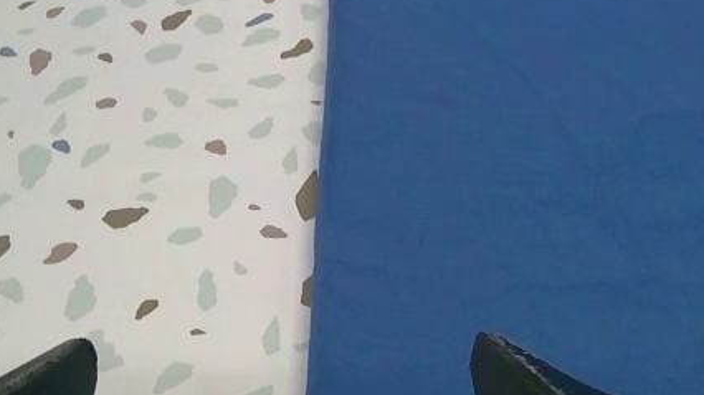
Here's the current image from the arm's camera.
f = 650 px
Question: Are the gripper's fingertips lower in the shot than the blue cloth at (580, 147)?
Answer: Yes.

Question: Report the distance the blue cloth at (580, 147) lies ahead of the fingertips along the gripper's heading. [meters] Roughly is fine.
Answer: Approximately 0.13 metres.

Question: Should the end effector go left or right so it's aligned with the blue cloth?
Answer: Right.

